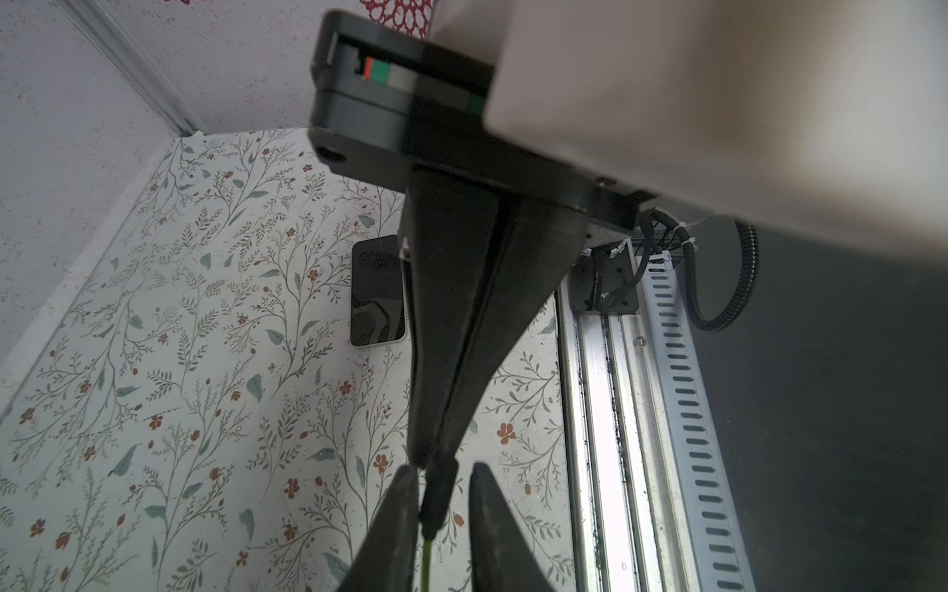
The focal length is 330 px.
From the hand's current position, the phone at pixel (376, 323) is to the left.
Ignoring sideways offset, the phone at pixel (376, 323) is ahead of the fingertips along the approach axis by 11 inches.
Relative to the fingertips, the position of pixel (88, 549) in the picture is lower.
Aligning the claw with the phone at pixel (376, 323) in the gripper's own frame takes 4 inches to the left and 5 inches down.
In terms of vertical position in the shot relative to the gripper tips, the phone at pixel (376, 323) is further up.
